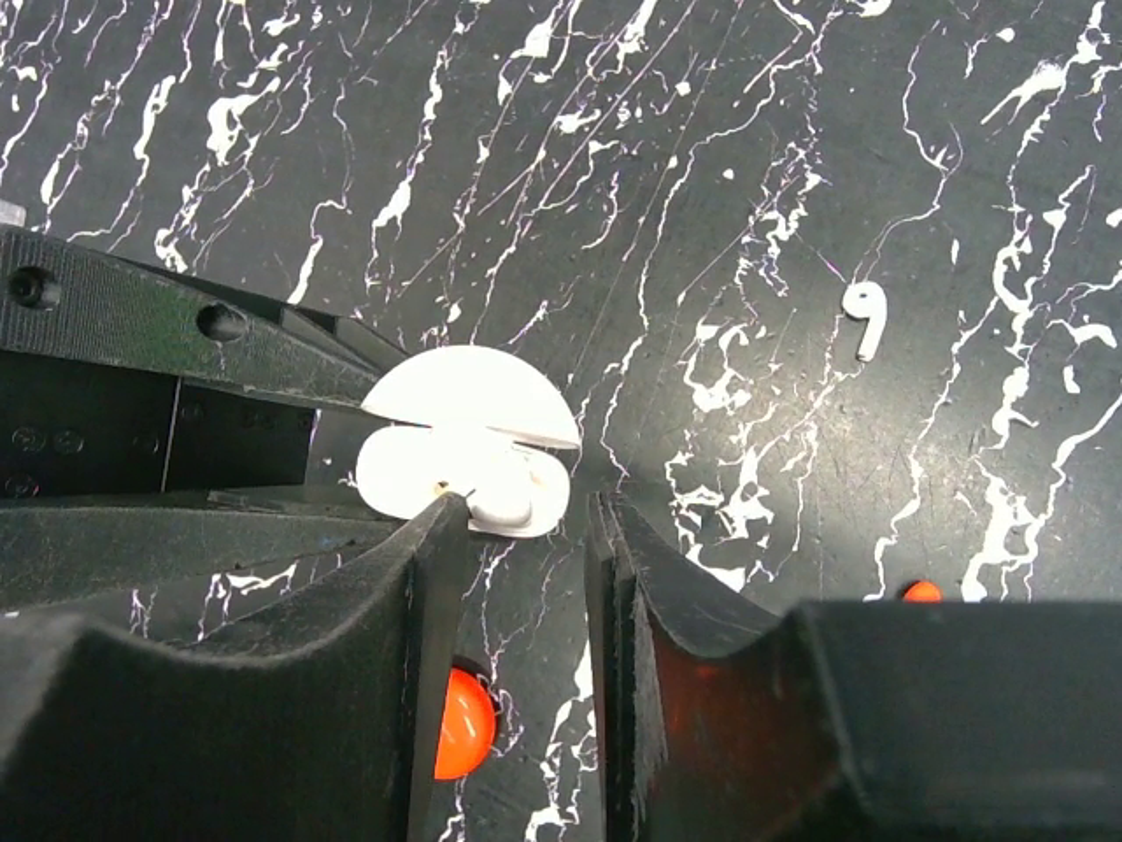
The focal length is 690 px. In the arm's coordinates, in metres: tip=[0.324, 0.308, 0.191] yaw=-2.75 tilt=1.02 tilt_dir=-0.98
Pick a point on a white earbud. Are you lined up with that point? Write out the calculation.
White earbud: pixel (863, 302)
Where the gripper would land, going straight down: (525, 505)
Offset right in the picture: about 0.094 m
Offset up in the picture: about 0.086 m
Picture right, in the arm's axes = (cos(yaw), sin(yaw)) = (cos(-2.75), sin(-2.75)) = (-0.924, -0.382)
Picture up, in the arm's axes = (-sin(yaw), cos(yaw)) = (0.382, -0.924)
Move = offset right * picture right + offset up * picture up = 0.094 * (-0.924, -0.382) + 0.086 * (0.382, -0.924) = (-0.054, -0.115) m
Target = tip + move = (0.324, 0.308) + (-0.054, -0.115) = (0.270, 0.193) m
Distance to move = sqrt((-0.054)^2 + (-0.115)^2) = 0.127 m
Lined up (within 0.02 m)? 0.127 >= 0.02, so no
